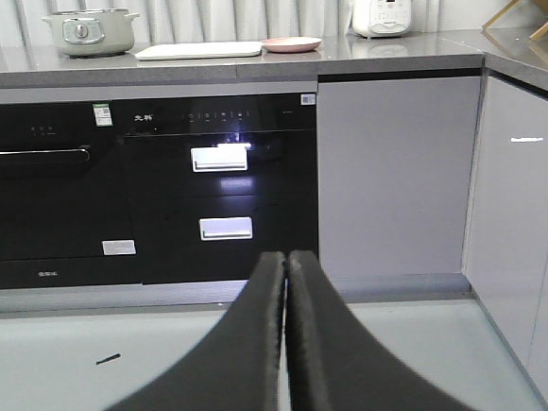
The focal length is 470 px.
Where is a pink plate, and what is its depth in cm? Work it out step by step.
Pixel: (291, 44)
Opposite edges: (263, 44), (319, 44)
Size in the image = 319 - 263 = 56 px
Physical size ≈ 18.0 cm
Distance from the camera = focal length × physical size / size in the image = 470 × 18.0 / 56 = 151.1 cm
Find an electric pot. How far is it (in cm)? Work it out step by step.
Pixel: (85, 32)
Opposite edges: (90, 9), (92, 54)
Size in the image = √((92 - 90)² + (54 - 9)²) = 45 px
Physical size ≈ 13.4 cm
Distance from the camera = focal length × physical size / size in the image = 470 × 13.4 / 45 = 140.0 cm
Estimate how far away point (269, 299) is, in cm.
9.0
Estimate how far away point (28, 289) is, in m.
1.572
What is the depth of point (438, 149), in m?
1.394
